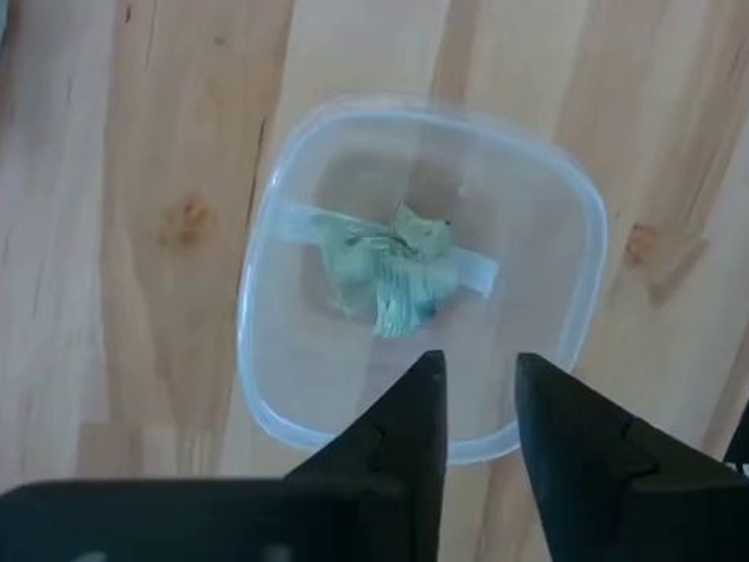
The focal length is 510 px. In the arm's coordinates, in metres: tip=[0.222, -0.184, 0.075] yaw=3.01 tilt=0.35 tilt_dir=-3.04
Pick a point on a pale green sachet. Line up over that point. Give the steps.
Pale green sachet: at (389, 263)
Spot straight below the gripper: (403, 295)
Error right in the image ≈ -0.005 m
Error up in the image ≈ 0.012 m
Image right, in the arm's axes = (cos(yaw), sin(yaw)) = (cos(3.01), sin(3.01)) = (-0.991, 0.131)
Image up, in the arm's axes = (-sin(yaw), cos(yaw)) = (-0.131, -0.991)
Move = error right × image right + error up × image up = -0.005 × (-0.991, 0.131) + 0.012 × (-0.131, -0.991) = (0.003, -0.013) m
Target = tip + move = (0.222, -0.184) + (0.003, -0.013) = (0.225, -0.197) m
Distance to move = √(0.003² + (-0.013)²) = 0.013 m
Lined up before the move (within 0.02 m)? 0.013 < 0.02, so yes
